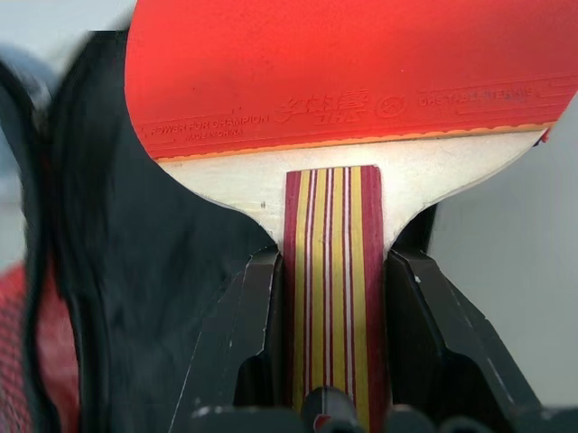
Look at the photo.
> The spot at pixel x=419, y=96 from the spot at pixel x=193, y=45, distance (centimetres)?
7.1 centimetres
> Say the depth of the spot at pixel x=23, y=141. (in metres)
0.174 metres
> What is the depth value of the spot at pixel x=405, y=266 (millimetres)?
75 millimetres
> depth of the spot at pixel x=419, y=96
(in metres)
0.096 metres
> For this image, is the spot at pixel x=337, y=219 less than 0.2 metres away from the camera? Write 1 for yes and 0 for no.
1
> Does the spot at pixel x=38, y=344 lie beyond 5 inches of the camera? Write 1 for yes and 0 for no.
1
